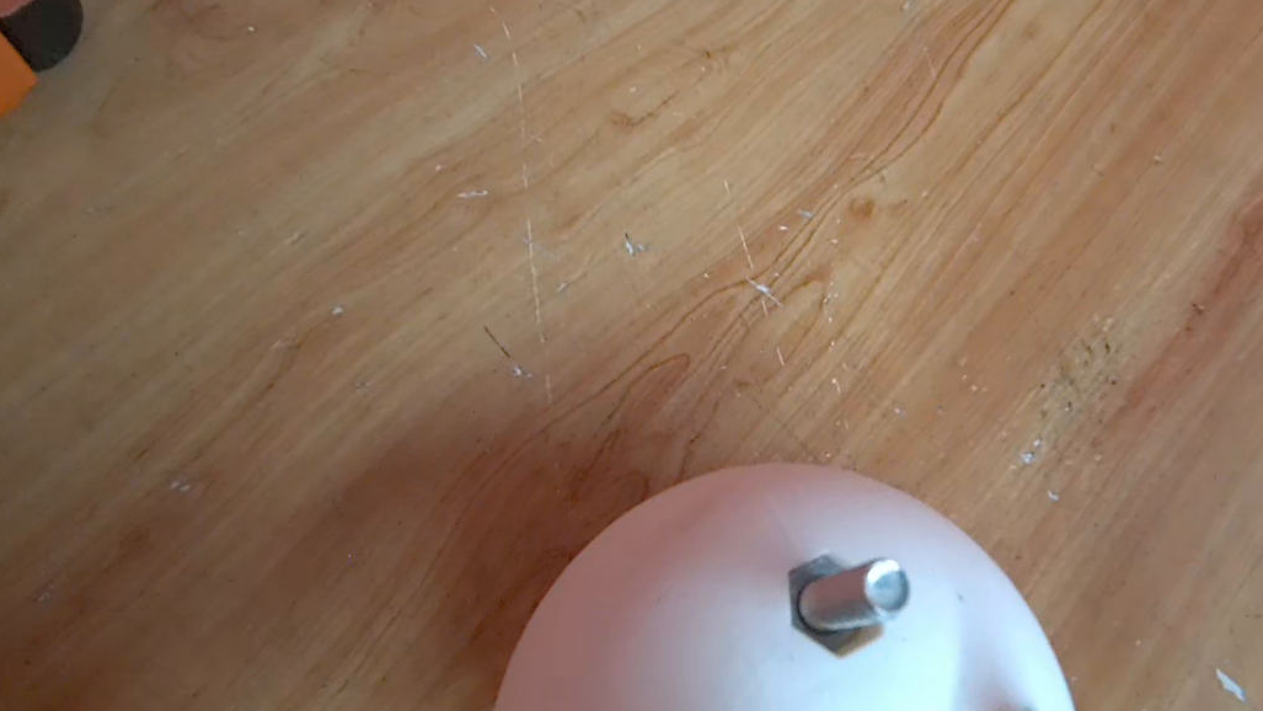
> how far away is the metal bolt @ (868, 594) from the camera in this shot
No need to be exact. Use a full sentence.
The camera is separated from the metal bolt @ (868, 594) by 11 centimeters.
